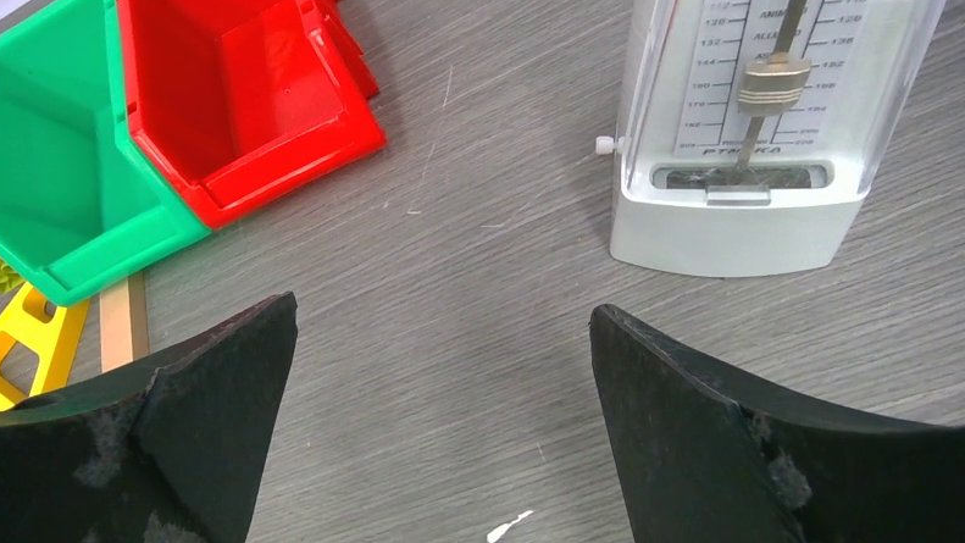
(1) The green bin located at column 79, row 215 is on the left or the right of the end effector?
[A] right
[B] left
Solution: [B] left
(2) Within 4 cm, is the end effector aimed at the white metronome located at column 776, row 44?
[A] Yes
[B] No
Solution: [B] No
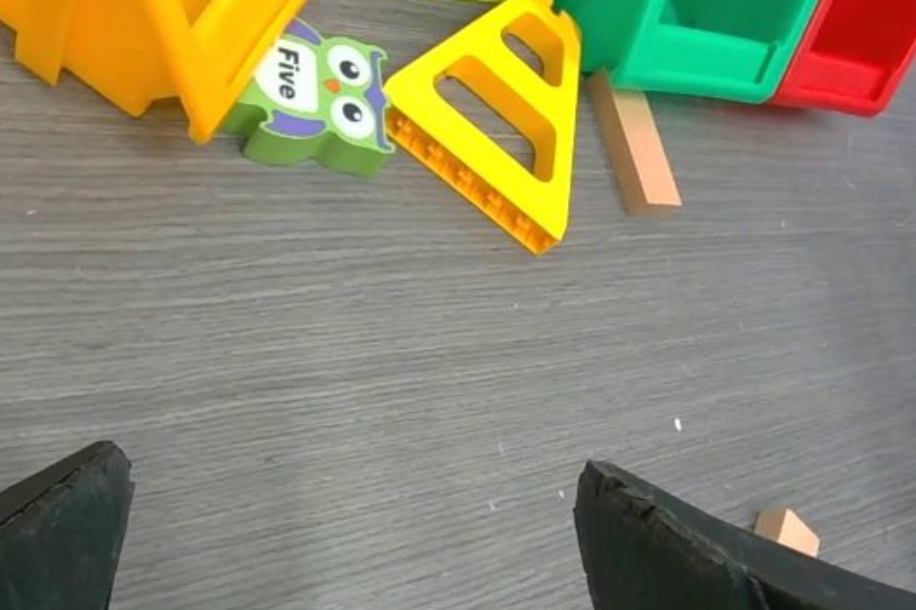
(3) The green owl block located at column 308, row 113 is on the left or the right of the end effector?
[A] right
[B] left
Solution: [B] left
